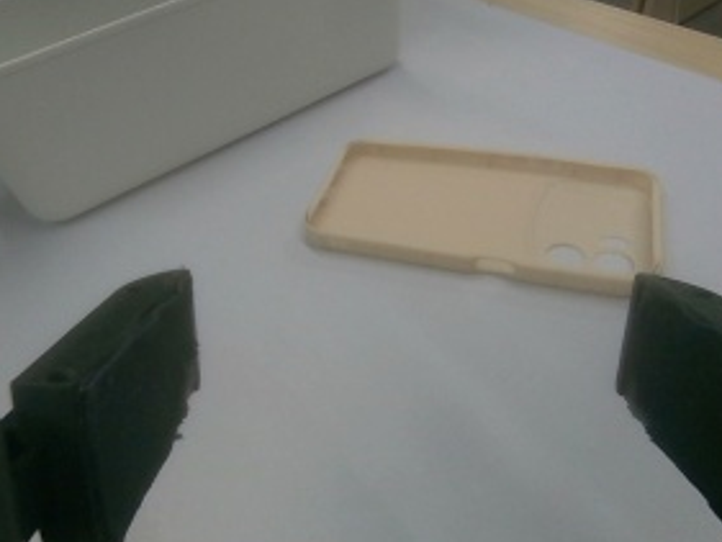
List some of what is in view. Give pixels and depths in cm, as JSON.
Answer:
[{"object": "beige phone case", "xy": [494, 211], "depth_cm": 28.6}]

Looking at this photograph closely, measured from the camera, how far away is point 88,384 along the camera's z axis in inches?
2.51

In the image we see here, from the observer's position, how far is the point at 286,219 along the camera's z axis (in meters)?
0.300

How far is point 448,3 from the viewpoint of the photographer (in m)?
0.460

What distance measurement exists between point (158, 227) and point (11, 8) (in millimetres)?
165

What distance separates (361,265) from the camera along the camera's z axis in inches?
10.70

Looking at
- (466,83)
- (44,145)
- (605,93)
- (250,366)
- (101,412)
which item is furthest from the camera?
(466,83)

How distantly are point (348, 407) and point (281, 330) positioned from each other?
1.99 inches

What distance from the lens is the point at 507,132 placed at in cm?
33.3

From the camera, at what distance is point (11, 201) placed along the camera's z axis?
33.6 cm

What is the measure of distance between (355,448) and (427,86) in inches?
10.16

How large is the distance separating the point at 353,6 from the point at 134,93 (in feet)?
0.470

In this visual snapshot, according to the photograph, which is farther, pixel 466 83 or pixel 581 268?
pixel 466 83

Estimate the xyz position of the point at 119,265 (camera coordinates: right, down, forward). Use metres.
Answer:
(-0.126, -0.003, 0.289)

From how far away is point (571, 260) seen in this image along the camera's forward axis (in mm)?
259

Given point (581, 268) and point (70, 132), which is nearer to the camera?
point (581, 268)

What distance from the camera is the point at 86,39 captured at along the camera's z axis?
0.863ft

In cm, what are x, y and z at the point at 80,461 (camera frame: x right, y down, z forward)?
(-3.2, 2.2, 6.5)
